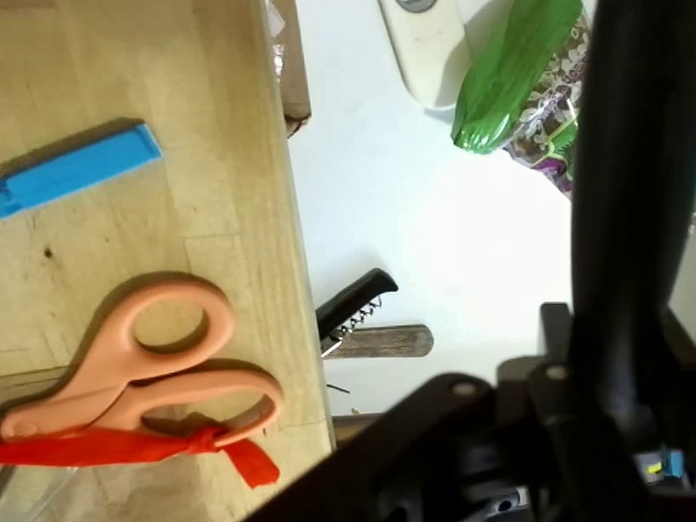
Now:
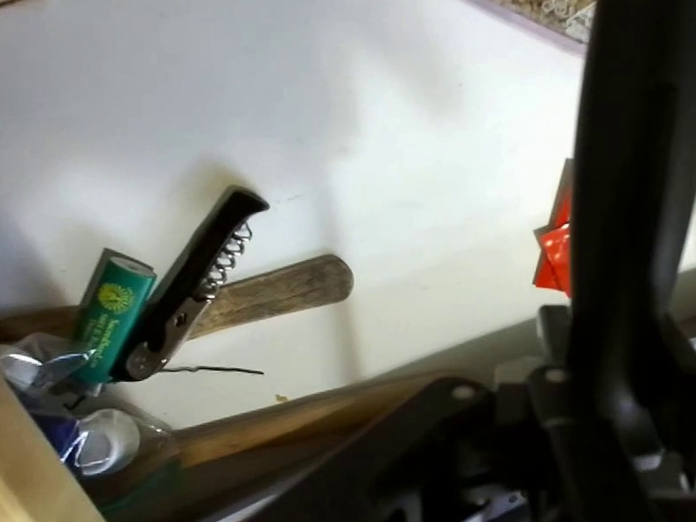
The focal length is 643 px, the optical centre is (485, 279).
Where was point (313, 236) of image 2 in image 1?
[416, 313]
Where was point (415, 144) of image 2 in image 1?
[504, 270]
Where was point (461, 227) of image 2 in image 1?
[514, 326]
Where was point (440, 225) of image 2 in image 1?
[501, 322]
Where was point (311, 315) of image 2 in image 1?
[396, 361]
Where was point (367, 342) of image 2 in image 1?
hidden
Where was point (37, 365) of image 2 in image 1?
hidden
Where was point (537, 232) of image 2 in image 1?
hidden
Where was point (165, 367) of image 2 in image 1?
hidden
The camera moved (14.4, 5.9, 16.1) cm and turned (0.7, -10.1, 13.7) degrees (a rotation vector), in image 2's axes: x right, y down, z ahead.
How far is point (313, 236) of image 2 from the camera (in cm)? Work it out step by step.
Match in image 1: (416, 313)
Lens distortion: small
Corrected for the turn = (416, 313) rotated by (-0.7, 10.1, -13.7) degrees = (540, 323)
Disparity in x = 540 - 313 = 227 px
Pixels from centre = 540 - 485 = 55 px
Depth = (focal length * move right - pixels from centre * move ahead) / disparity = (643 * 14.4 - 55 * 16.1) / 227 = (9259.2 - 885.5) / 227 = 8373.7 / 227 = 36.9 cm
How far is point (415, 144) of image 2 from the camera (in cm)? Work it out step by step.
Match in image 1: (504, 270)
Lens distortion: small
Corrected for the turn = (504, 270) rotated by (-0.7, 10.1, -13.7) degrees = (616, 260)
Disparity in x = 616 - 415 = 201 px
Pixels from centre = 616 - 485 = 131 px
Depth = (focal length * move right - pixels from centre * move ahead) / disparity = (643 * 14.4 - 131 * 16.1) / 201 = (9259.2 - 2109.1) / 201 = 7150.1 / 201 = 35.6 cm
